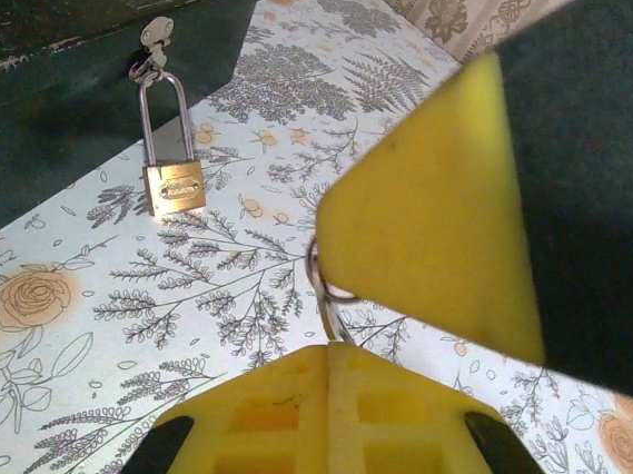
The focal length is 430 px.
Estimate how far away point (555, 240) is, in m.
0.044
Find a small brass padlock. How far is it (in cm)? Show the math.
Position in the image: (175, 185)
Edges: (157, 69), (178, 211)
Size in pixels = √((178 − 157)² + (211 − 69)²) = 144 px
True size ≈ 7.2 cm
Depth = focal length × true size / size in pixels = 430 × 7.2 / 144 = 21.5 cm
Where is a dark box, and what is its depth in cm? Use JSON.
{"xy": [56, 15], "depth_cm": 16.7}
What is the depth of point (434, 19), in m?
0.650
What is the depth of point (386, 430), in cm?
6.0
